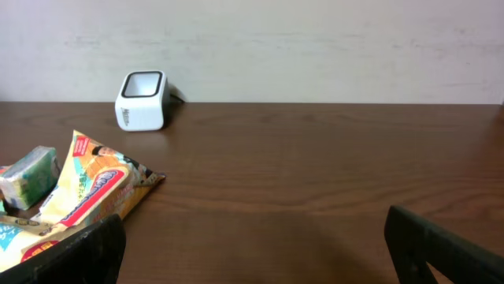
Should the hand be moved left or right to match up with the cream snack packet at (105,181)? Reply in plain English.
Aligning the TCP with the cream snack packet at (105,181) requires a shift to the left.
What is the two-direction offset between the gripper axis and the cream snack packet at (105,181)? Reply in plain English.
Aligning the claw with the cream snack packet at (105,181) in the gripper frame takes 162mm to the left and 88mm down.
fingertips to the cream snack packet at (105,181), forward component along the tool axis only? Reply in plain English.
Moving straight along its axis, the tool tip reaches the level of the cream snack packet at (105,181) after 167mm.
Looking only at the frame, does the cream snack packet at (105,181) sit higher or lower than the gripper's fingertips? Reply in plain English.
In the frame, the cream snack packet at (105,181) appears higher than the gripper's fingertips.
